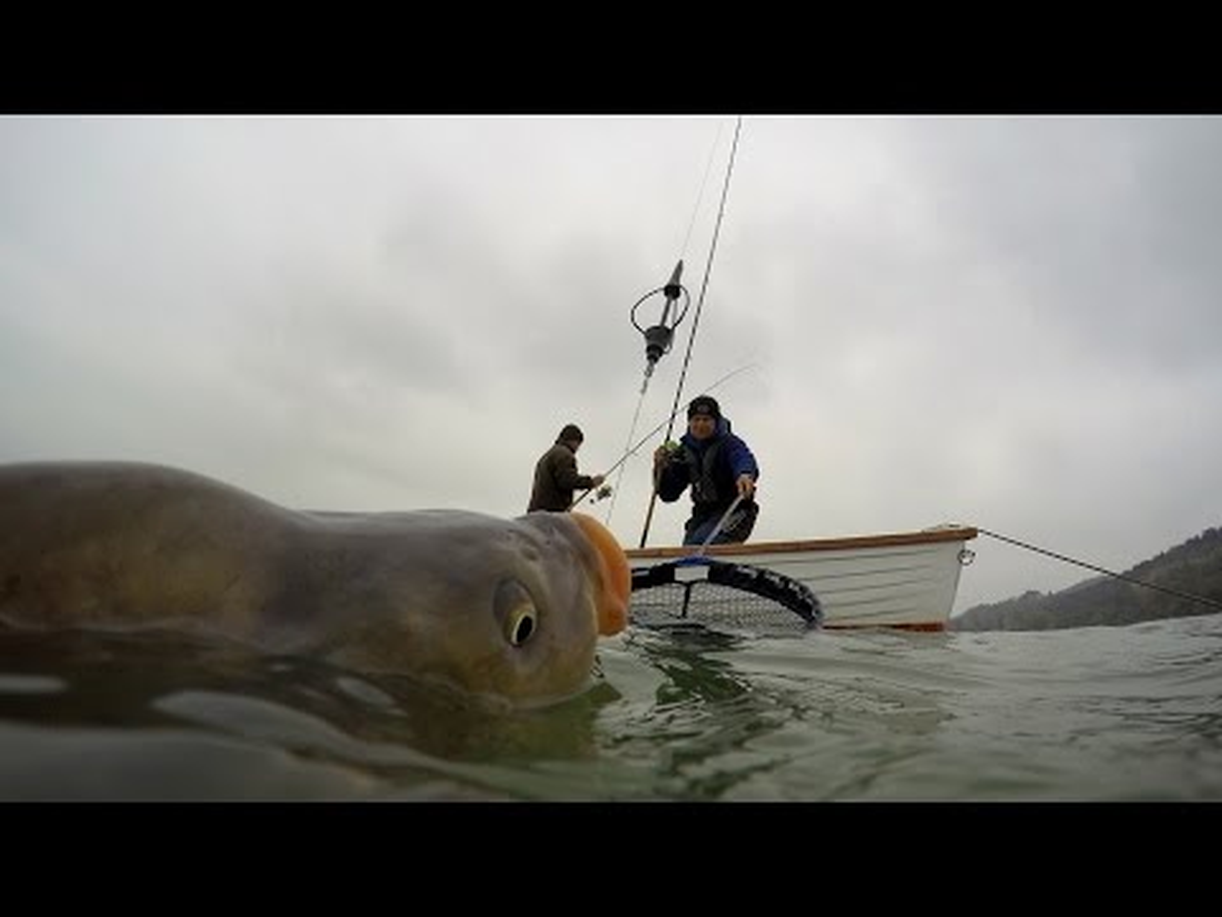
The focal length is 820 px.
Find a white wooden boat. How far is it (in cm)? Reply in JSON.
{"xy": [859, 574], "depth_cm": 491.9}
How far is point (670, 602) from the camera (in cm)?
402.7
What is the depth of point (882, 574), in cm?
493.8
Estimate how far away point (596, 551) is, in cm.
202.9
